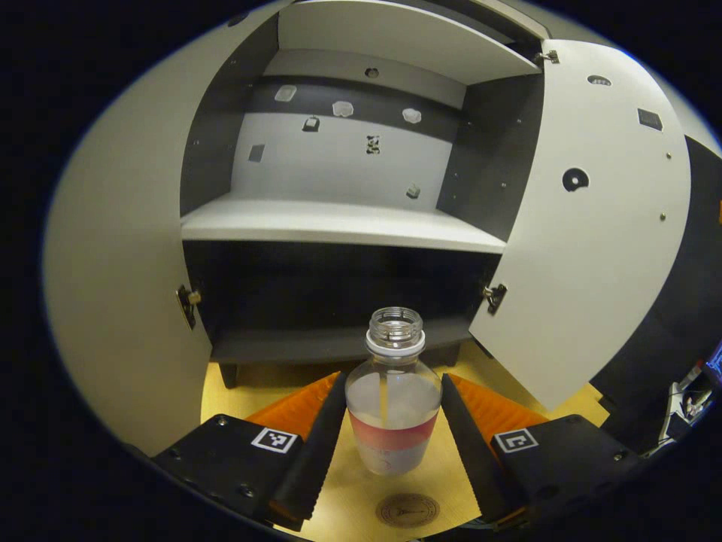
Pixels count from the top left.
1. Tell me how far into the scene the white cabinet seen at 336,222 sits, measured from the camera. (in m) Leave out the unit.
0.287
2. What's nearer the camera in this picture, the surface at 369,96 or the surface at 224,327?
surface at 224,327
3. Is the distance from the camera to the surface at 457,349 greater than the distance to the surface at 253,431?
Yes
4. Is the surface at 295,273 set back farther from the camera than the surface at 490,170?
Yes
